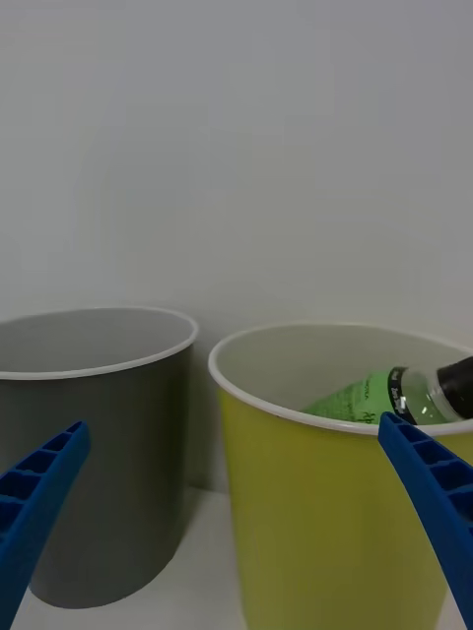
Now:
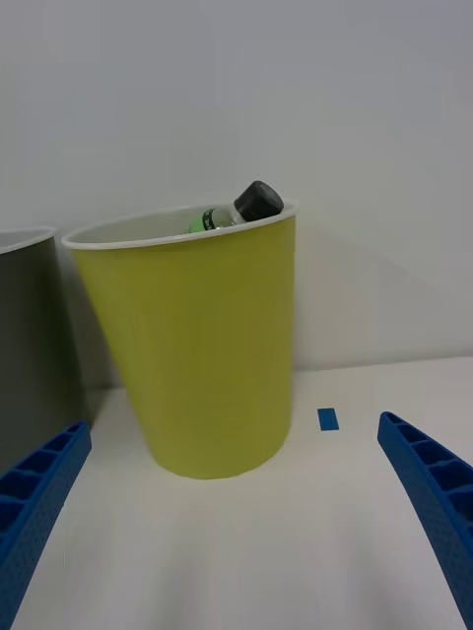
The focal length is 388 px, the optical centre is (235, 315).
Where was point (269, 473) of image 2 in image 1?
out of view
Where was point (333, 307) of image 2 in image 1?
out of view
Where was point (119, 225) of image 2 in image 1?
[267, 333]
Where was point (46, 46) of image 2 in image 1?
[237, 141]
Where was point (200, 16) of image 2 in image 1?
[413, 127]
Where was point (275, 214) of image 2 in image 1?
out of view
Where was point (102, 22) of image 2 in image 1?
[301, 123]
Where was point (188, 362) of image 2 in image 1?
[333, 563]
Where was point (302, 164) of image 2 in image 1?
out of view
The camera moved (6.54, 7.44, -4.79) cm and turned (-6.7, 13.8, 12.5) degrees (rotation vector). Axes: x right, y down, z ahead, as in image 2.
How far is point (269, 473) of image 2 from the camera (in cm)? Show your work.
Same point in image 1: out of view, so can't triangulate
Depth ≈ 36.0 cm
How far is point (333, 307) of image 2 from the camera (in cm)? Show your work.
Same point in image 1: out of view, so can't triangulate
Depth ≈ 49.1 cm
